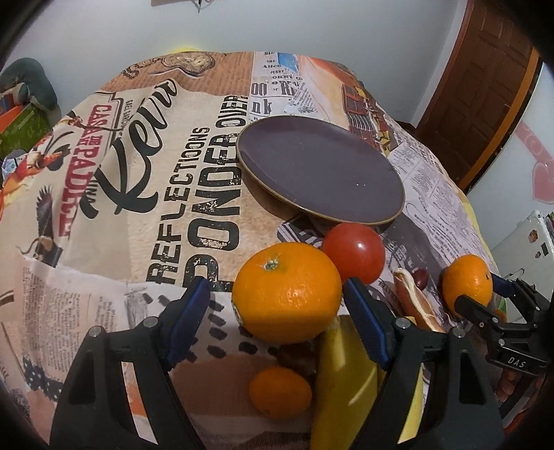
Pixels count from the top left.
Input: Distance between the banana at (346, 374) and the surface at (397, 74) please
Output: About 198.5 centimetres
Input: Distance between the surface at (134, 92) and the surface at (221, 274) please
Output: About 36.5 centimetres
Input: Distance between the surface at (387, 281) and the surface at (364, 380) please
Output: About 9.6 centimetres
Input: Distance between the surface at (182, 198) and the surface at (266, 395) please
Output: About 16.1 centimetres
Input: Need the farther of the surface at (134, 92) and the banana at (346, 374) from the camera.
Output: The surface at (134, 92)
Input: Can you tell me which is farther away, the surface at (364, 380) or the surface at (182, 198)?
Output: The surface at (182, 198)
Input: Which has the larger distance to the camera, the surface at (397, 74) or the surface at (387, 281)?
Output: The surface at (397, 74)
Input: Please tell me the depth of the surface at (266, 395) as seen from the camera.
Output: About 7.8 centimetres
